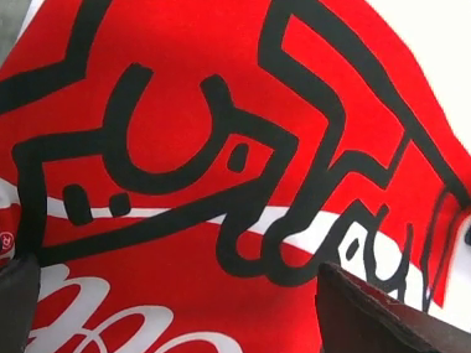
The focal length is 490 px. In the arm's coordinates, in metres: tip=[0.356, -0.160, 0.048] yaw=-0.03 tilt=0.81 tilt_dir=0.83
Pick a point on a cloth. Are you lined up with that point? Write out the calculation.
Cloth: pixel (236, 102)
Where the gripper would land if lowered vertically: (165, 265)
Offset right in the image ≈ 0.025 m
Offset up in the image ≈ 0.050 m
Image right, in the arm's axes = (cos(yaw), sin(yaw)) = (cos(-0.03), sin(-0.03)) = (1.000, -0.030)
Image up, in the arm's axes = (-sin(yaw), cos(yaw)) = (0.030, 1.000)
Move = offset right * image right + offset up * image up = 0.025 * (1.000, -0.030) + 0.050 * (0.030, 1.000) = (0.027, 0.049) m
New position = tip + move = (0.356, -0.160) + (0.027, 0.049) = (0.383, -0.111) m
Length of the move = sqrt(0.027^2 + 0.049^2) = 0.056 m
Lined up (within 0.02 m)? 0.056 >= 0.02, so no
